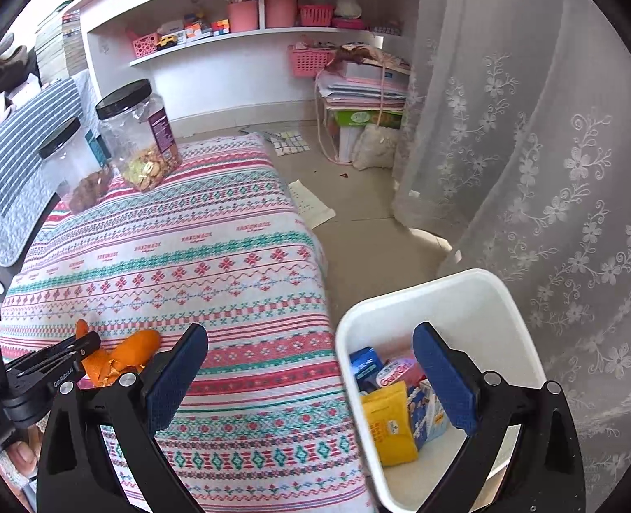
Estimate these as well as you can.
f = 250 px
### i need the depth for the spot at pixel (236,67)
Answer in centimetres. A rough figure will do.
79 centimetres

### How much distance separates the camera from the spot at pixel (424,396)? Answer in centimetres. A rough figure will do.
31 centimetres

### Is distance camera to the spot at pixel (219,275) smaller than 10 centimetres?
No

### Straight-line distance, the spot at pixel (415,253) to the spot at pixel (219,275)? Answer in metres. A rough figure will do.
0.51 metres

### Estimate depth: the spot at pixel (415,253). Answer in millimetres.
612 millimetres

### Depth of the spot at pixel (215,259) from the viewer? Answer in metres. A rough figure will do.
0.26 metres

